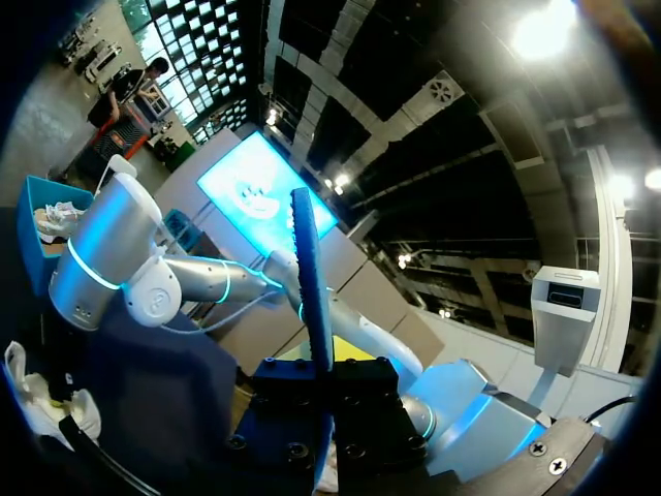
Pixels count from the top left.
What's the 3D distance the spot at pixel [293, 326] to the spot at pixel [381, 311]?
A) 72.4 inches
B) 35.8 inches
B) 35.8 inches
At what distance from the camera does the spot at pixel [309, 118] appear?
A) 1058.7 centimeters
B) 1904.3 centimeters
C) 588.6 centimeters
C) 588.6 centimeters
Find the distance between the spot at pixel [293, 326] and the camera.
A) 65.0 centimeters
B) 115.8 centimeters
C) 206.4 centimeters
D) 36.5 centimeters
C) 206.4 centimeters
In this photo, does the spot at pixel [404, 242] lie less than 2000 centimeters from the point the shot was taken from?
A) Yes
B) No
A) Yes
